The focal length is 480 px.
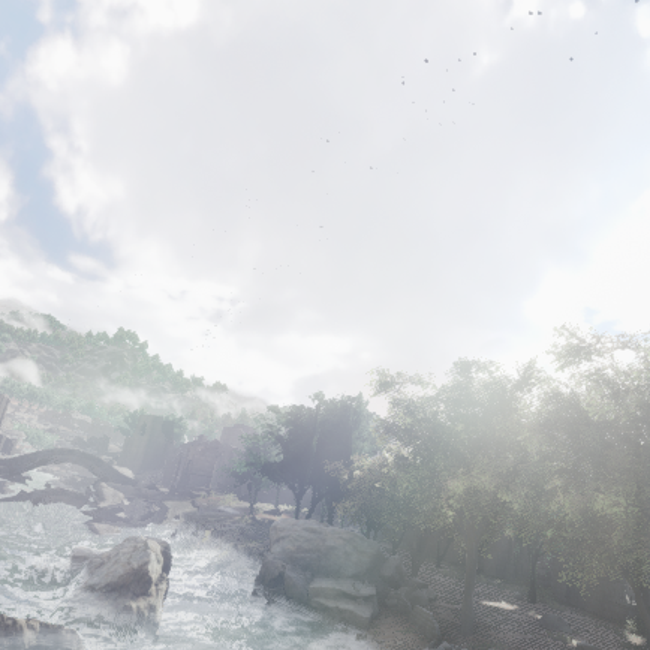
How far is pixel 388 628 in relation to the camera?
2118 centimetres

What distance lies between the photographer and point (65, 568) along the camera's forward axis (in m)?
24.2

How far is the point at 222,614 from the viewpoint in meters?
23.3

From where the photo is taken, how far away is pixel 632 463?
1504 centimetres

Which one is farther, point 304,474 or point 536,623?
point 304,474

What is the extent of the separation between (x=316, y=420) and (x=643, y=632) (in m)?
24.7

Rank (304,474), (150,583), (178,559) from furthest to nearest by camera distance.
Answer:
(304,474) → (178,559) → (150,583)

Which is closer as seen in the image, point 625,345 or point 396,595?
point 625,345

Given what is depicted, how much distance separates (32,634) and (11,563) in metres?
14.0

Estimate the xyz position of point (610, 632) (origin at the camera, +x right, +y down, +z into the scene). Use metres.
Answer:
(15.08, 16.35, 24.36)

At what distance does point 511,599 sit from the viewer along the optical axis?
28718 mm

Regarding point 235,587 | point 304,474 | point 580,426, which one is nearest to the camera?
point 580,426

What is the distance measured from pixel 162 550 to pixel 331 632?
9025mm

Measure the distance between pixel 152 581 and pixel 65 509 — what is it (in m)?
32.8

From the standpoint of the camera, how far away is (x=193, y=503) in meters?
53.0

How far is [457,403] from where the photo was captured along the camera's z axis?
2257 cm

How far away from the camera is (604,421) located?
16547 millimetres

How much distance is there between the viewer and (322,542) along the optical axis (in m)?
27.6

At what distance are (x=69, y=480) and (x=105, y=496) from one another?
3323cm

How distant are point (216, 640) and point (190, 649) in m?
1.27

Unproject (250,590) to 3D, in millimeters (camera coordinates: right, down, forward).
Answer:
(-4111, 15121, 26776)

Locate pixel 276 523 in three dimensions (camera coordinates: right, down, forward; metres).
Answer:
(-2.92, 12.38, 29.31)
